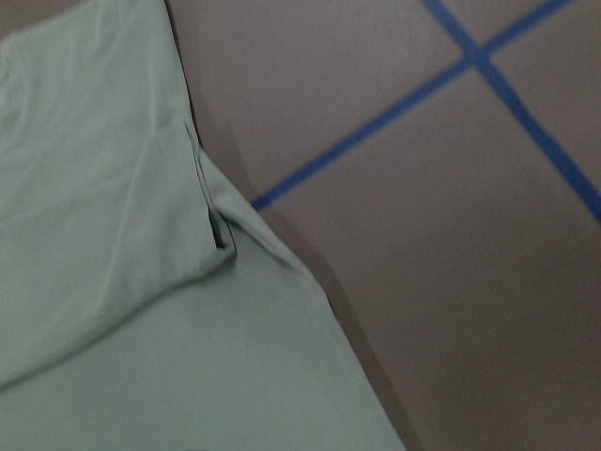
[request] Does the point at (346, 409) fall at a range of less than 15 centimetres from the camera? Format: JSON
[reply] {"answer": false}
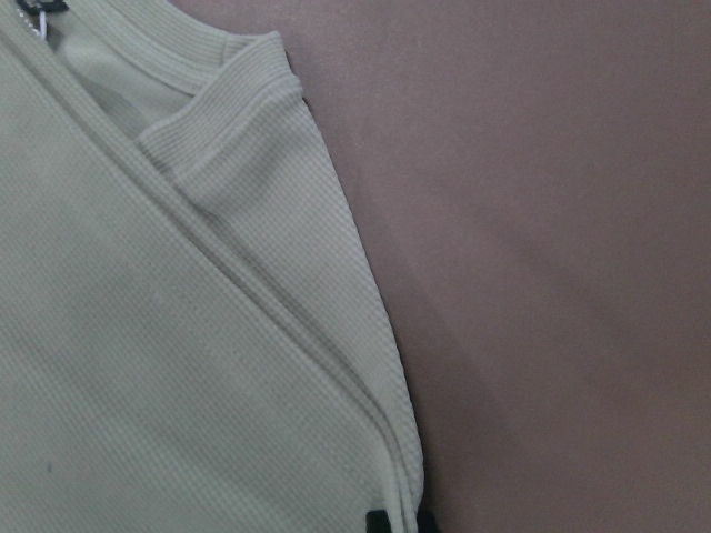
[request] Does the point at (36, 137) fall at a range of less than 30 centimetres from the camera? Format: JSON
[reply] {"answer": true}
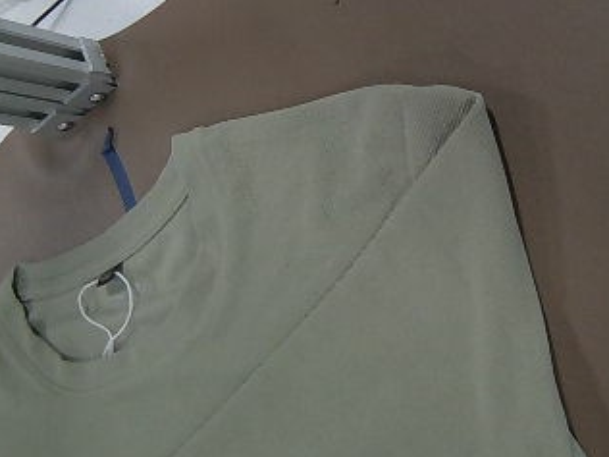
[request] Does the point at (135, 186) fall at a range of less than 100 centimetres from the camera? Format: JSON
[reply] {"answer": true}
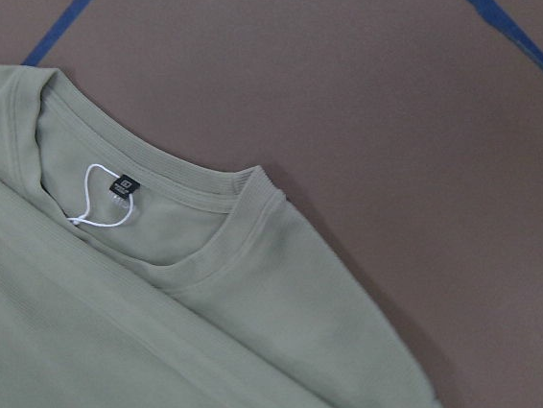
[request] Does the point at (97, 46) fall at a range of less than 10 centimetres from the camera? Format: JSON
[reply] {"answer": false}
